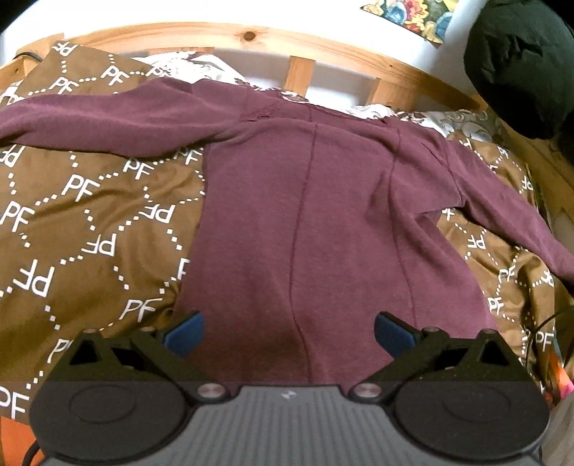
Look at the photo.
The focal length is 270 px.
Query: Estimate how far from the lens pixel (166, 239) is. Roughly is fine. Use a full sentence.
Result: Pixel (166, 239) is at a depth of 0.23 metres.
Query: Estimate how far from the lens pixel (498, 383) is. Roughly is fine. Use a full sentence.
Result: Pixel (498, 383) is at a depth of 0.05 metres.
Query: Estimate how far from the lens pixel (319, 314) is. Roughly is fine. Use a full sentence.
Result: Pixel (319, 314) is at a depth of 0.23 metres.
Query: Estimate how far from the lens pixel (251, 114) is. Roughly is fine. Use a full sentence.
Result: Pixel (251, 114) is at a depth of 0.33 metres.
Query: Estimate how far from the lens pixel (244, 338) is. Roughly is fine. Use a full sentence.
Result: Pixel (244, 338) is at a depth of 0.20 metres.
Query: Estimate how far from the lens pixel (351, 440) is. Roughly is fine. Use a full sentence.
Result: Pixel (351, 440) is at a depth of 0.04 metres.
